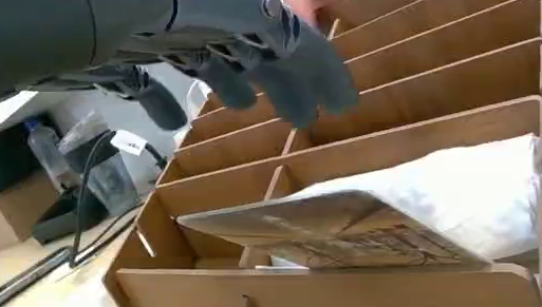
* **range to pixel column 470, row 99:** 0.17 m.
* **pixel column 240, row 133 compared to pixel column 483, row 80, nearer:** Pixel column 483, row 80.
* **pixel column 493, row 272 depth value:** 0.10 m.
* **pixel column 347, row 15 depth (from camera):** 0.24 m.
* **point-to-point distance pixel column 347, row 15–pixel column 493, row 272:** 0.17 m.
* **pixel column 515, row 204 range from camera:** 0.12 m.
* **pixel column 470, row 99 → pixel column 240, row 133 length:** 0.11 m.
* **pixel column 514, row 279 camera distance:** 0.10 m.
